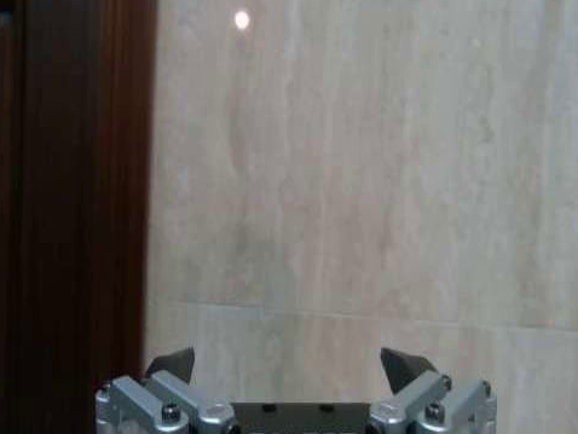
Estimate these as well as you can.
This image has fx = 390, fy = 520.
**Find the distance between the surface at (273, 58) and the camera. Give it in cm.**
40cm

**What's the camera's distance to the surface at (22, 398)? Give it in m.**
0.48m

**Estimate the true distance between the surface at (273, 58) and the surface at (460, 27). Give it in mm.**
197mm

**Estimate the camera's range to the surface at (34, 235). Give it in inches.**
19in

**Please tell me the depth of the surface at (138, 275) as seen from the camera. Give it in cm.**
37cm

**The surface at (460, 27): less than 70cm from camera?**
yes

